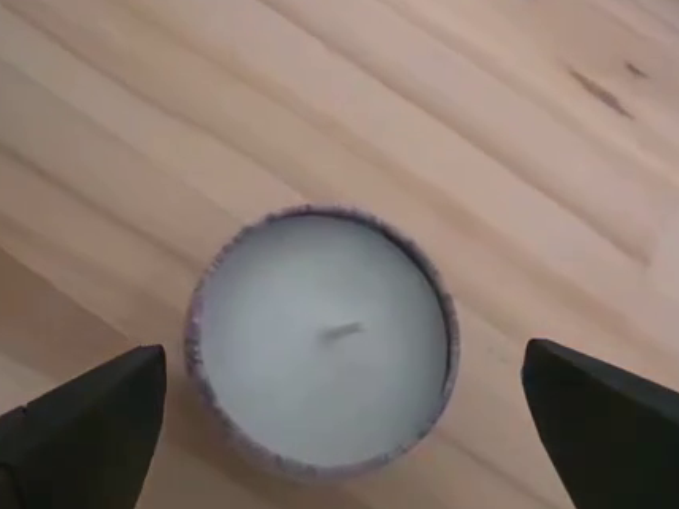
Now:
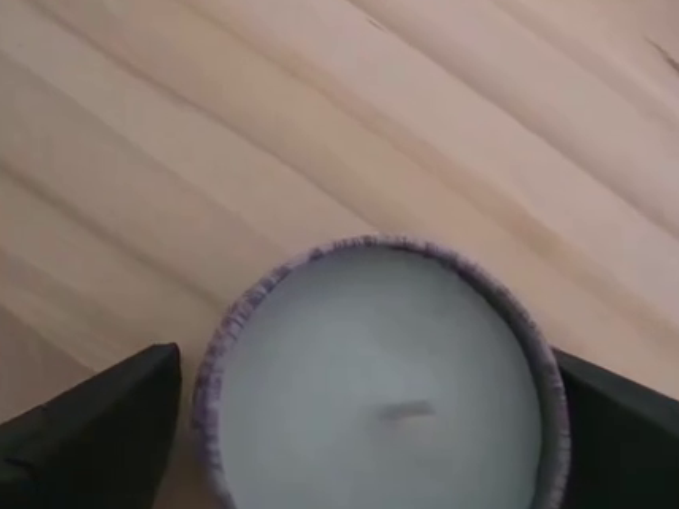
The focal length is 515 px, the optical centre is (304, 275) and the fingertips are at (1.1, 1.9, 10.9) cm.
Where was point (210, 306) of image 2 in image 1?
[197, 270]
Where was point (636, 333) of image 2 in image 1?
[544, 294]
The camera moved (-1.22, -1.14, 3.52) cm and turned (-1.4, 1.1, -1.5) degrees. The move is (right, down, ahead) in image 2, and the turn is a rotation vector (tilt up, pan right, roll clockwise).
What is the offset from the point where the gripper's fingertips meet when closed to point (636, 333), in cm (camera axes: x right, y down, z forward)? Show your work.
In image 1: (544, 294)
Lens distortion: small
With the camera's turn undone = (544, 294) rotated by (1.4, -1.1, 1.5) degrees = (531, 287)
Shift in x = 531 − 636 = -105 px
Pixels from centre = 531 − 304 = 227 px
Depth = (focal length × move right − pixels from centre × move ahead) ÷ shift = (515 × (-1.22) − 227 × 3.52) ÷ (-105) = (-628.3 − 799.04) ÷ (-105) = -1427.34 ÷ (-105) = 13.6 cm
Right of the camera = (x − centre x) × depth ÷ focal length = (636 − 304) × 13.6 ÷ 515 = 8.8 cm
Down from the camera = (y − centre y) × depth ÷ focal length = (333 − 275) × 13.6 ÷ 515 = 1.5 cm
From the fingertips = (right, down, depth) − fingertips = (8.8, 1.5, 13.6) − (1.1, 1.9, 10.9) = (7.7, -0.4, 2.7) cm
Between the fingers? no
